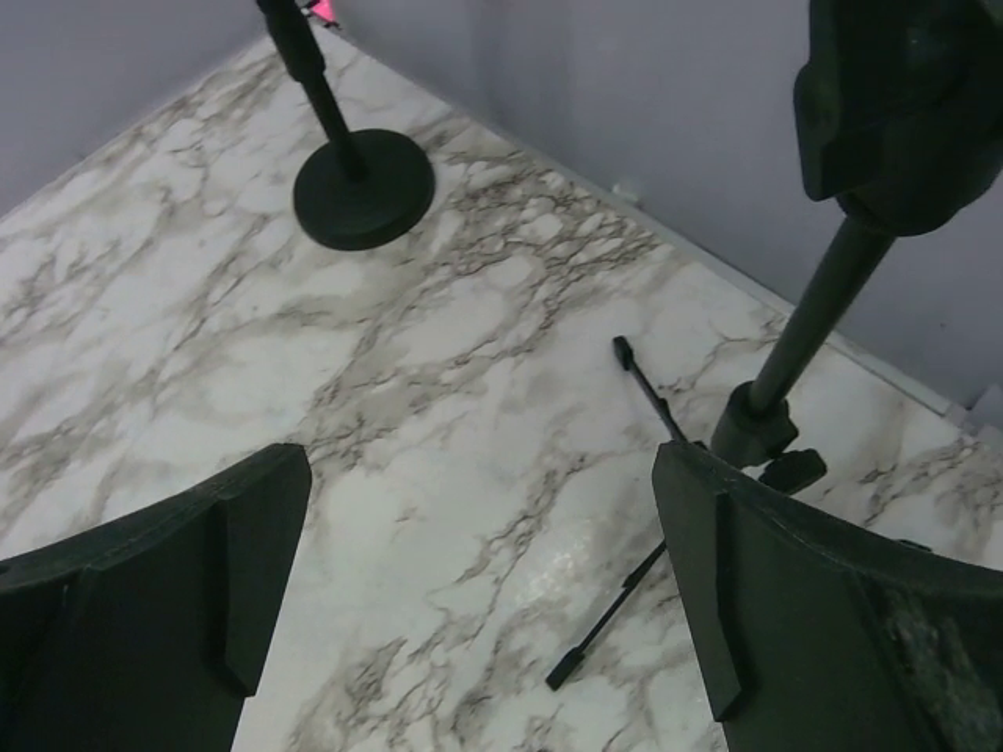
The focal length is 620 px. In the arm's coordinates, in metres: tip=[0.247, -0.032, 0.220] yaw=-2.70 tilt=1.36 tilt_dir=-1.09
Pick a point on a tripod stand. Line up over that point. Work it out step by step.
Tripod stand: pixel (897, 93)
Spot straight below the gripper: (562, 592)
Error right in the image ≈ 0.078 m
Error up in the image ≈ 0.027 m
Image right, in the arm's axes = (cos(yaw), sin(yaw)) = (cos(-2.70), sin(-2.70)) = (-0.904, -0.427)
Image up, in the arm's axes = (-sin(yaw), cos(yaw)) = (0.427, -0.904)
Move = error right × image right + error up × image up = 0.078 × (-0.904, -0.427) + 0.027 × (0.427, -0.904) = (-0.059, -0.058) m
Goal = tip + move = (0.247, -0.032) + (-0.059, -0.058) = (0.188, -0.090) m
Length of the move = √((-0.059)² + (-0.058)²) = 0.083 m
Lined up to begin with (within 0.02 m)? 0.083 ≥ 0.02, so no
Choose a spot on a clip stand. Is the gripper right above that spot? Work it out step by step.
Clip stand: pixel (364, 188)
Spot straight below the gripper: (562, 592)
Error right in the image ≈ -0.129 m
Error up in the image ≈ 0.287 m
Image right, in the arm's axes = (cos(yaw), sin(yaw)) = (cos(-2.70), sin(-2.70)) = (-0.904, -0.427)
Image up, in the arm's axes = (-sin(yaw), cos(yaw)) = (0.427, -0.904)
Move = error right × image right + error up × image up = -0.129 × (-0.904, -0.427) + 0.287 × (0.427, -0.904) = (0.239, -0.204) m
Goal = tip + move = (0.247, -0.032) + (0.239, -0.204) = (0.486, -0.236) m
Length of the move = √(0.239² + (-0.204)²) = 0.314 m
Lined up (within 0.02 m)? 0.314 ≥ 0.02, so no
